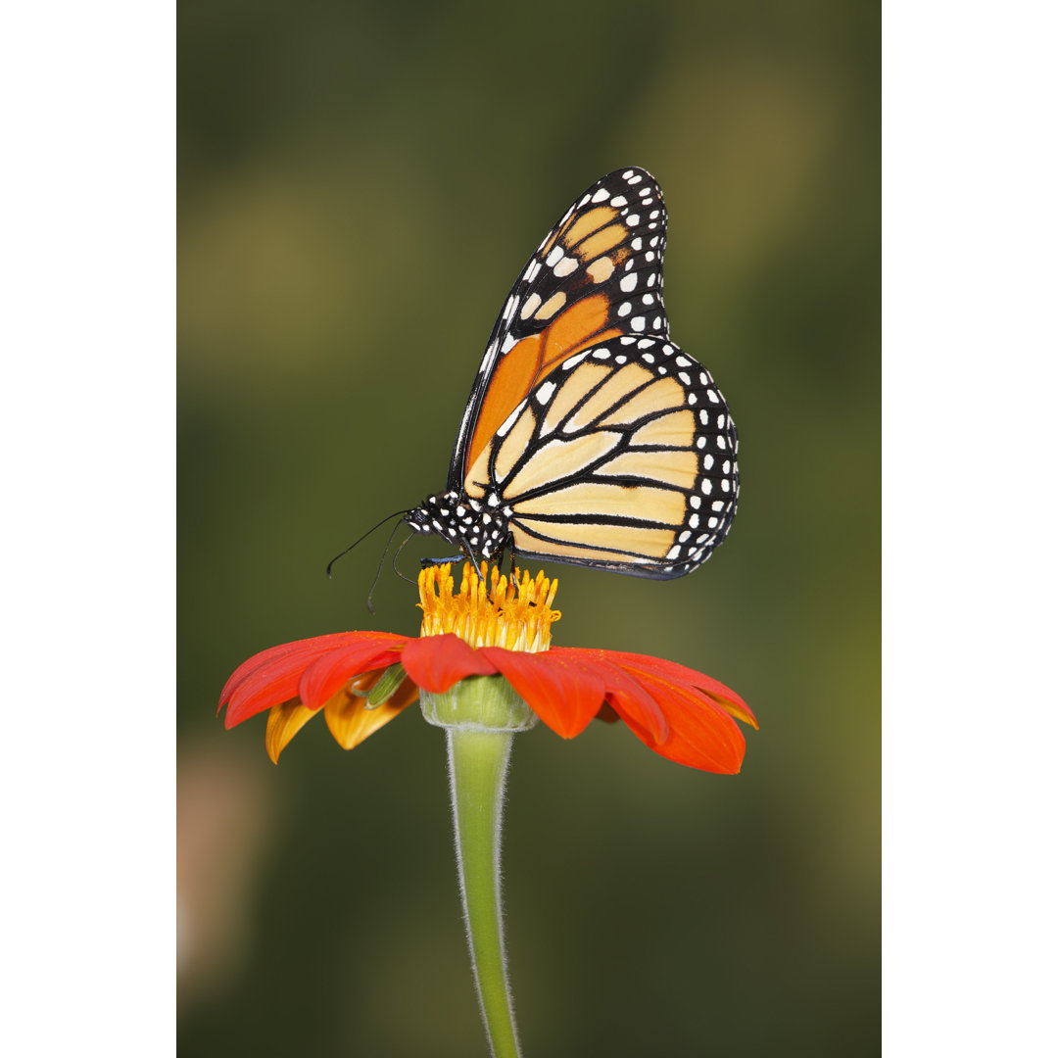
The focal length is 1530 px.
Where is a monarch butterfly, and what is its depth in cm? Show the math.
Location: (591, 409)
Edges: (581, 565), (609, 174)
Apparent size = √((609 - 581)² + (565 - 174)²) = 392 px
Actual size ≈ 5.9 cm
Depth = focal length × actual size / apparent size = 1530 × 5.9 / 392 = 23.0 cm
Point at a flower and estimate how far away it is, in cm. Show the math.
Location: (502, 651)
Edges: (248, 660), (747, 706)
Apparent size = √((747 - 248)² + (706 - 660)²) = 501 px
Actual size ≈ 6.1 cm
Depth = focal length × actual size / apparent size = 1530 × 6.1 / 501 = 18.6 cm
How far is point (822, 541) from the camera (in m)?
0.277
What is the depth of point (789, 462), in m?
0.284
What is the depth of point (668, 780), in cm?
27.9
